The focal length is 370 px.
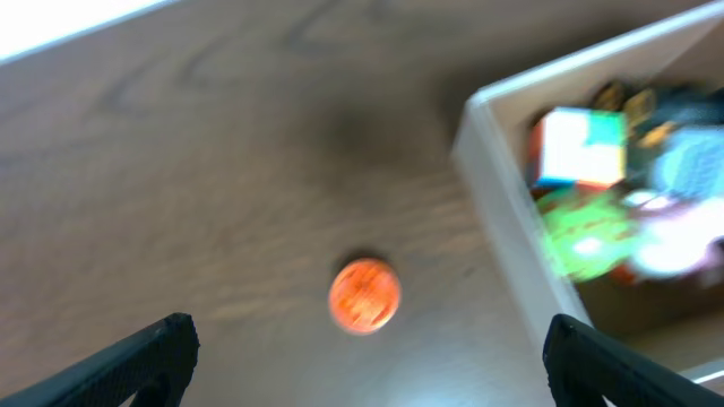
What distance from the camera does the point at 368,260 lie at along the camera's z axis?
1.025 feet

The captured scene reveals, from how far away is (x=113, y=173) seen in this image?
0.358 m

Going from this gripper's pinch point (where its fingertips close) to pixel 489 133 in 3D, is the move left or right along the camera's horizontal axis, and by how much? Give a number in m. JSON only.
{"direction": "right", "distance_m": 0.075}

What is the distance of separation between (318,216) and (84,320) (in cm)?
23.4

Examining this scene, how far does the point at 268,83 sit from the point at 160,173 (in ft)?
0.449

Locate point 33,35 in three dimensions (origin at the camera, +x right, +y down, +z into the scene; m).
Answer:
(-0.349, -0.178, 0.383)

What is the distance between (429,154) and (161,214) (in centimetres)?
25.5

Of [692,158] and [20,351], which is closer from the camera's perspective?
[692,158]

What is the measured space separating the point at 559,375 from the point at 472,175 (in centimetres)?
20.5

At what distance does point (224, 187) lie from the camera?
0.342 metres

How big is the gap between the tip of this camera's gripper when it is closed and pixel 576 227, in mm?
196

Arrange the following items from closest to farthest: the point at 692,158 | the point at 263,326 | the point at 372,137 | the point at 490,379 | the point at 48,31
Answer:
1. the point at 692,158
2. the point at 490,379
3. the point at 263,326
4. the point at 372,137
5. the point at 48,31

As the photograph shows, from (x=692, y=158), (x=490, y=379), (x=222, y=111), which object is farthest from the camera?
(x=222, y=111)

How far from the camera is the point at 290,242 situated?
1.062ft

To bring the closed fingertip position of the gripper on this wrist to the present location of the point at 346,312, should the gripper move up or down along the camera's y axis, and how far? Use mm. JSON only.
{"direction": "down", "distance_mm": 50}

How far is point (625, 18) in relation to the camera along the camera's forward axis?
33.3cm

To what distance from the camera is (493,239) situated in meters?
0.291

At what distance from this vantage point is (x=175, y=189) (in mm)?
347

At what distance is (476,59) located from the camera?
1.118 feet

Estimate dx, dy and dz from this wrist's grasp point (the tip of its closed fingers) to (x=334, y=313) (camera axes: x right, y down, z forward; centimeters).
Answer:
(-2.5, 5.8, 21.1)

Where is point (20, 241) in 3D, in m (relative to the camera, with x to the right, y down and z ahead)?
(-0.336, 0.036, 0.354)

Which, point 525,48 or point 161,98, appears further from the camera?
point 161,98

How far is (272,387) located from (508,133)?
0.292 m

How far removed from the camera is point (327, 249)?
319 mm

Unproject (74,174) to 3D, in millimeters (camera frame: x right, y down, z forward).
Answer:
(-291, -30, 363)

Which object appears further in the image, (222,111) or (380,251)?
(222,111)

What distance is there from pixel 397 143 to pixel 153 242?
0.798ft
